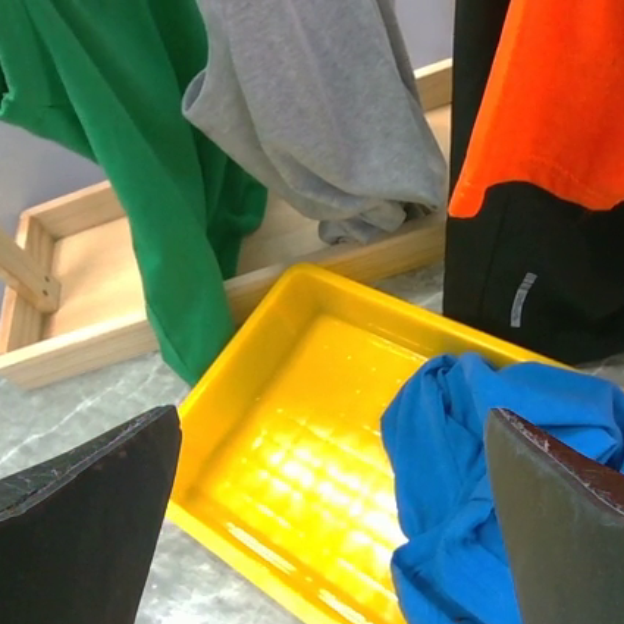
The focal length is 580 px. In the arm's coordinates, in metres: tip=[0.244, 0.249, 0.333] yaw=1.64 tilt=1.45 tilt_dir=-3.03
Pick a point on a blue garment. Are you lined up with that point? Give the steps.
Blue garment: pixel (452, 583)
Going straight down, the gripper lands at: (460, 600)
Offset right in the image ≈ -0.004 m
Offset up in the image ≈ 0.010 m
Image right, in the arm's axes = (cos(yaw), sin(yaw)) = (cos(1.64), sin(1.64)) = (-0.069, 0.998)
Image up, in the arm's axes = (-sin(yaw), cos(yaw)) = (-0.998, -0.069)
Move = offset right × image right + offset up × image up = -0.004 × (-0.069, 0.998) + 0.010 × (-0.998, -0.069) = (-0.010, -0.005) m
Target = tip + move = (0.244, 0.249) + (-0.010, -0.005) = (0.234, 0.244) m
Length of the move = √((-0.010)² + (-0.005)²) = 0.011 m
Lined up (within 0.02 m)? 0.011 < 0.02, so yes
